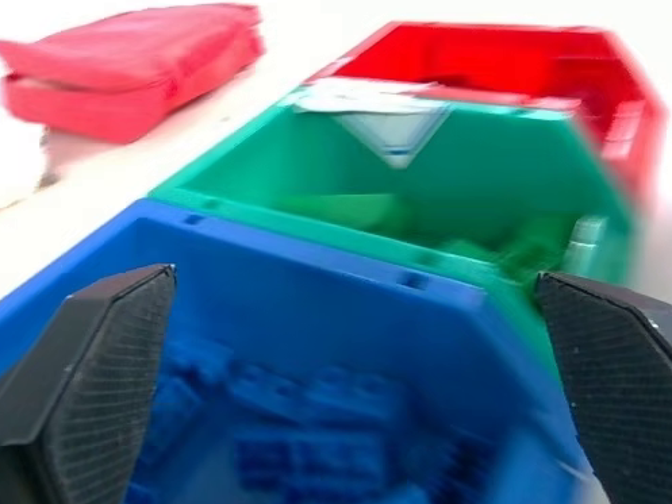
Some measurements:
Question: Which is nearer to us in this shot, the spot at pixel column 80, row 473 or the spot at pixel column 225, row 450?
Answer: The spot at pixel column 80, row 473

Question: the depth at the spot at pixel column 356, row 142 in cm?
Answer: 27.8 cm

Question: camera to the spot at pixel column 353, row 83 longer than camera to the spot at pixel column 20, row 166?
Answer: No

